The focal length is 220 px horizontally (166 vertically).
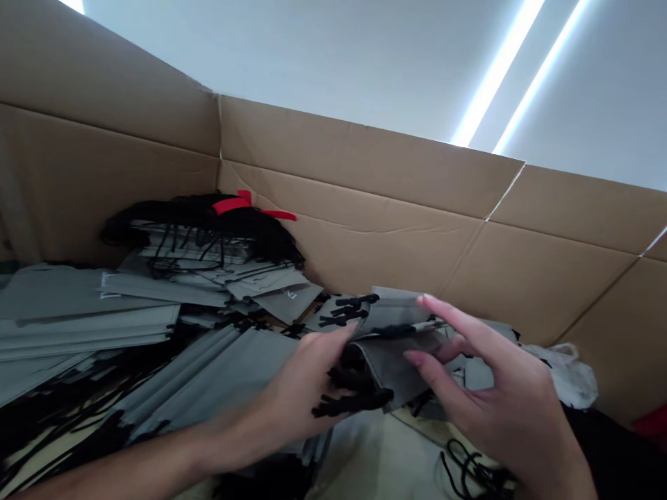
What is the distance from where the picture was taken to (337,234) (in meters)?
0.617

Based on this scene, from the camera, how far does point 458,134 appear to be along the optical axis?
558mm

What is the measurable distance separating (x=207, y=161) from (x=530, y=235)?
816 millimetres

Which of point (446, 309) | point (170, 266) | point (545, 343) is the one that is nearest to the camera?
point (446, 309)

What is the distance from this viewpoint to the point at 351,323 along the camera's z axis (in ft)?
0.676

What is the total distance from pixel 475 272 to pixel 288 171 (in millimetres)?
609

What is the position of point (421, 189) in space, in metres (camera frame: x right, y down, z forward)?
(0.217, -0.198, 0.507)

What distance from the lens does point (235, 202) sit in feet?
1.927

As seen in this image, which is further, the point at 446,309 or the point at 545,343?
the point at 545,343

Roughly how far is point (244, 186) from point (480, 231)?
64.8 cm

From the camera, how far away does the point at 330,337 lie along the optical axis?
0.194 metres

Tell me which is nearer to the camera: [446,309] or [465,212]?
[446,309]

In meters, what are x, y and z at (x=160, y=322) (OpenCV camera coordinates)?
(-0.263, 0.149, 0.382)

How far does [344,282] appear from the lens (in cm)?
66.9

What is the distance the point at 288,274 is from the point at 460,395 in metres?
0.470

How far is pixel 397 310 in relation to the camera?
0.759 ft

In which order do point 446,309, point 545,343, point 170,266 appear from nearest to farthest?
point 446,309 → point 170,266 → point 545,343

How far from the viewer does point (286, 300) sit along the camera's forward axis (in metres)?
0.527

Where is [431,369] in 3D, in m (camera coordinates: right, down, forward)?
(0.077, 0.126, 0.160)

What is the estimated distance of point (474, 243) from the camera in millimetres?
522

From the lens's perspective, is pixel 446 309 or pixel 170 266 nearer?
pixel 446 309

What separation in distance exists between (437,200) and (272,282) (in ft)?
1.537

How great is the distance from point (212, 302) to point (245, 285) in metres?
0.065
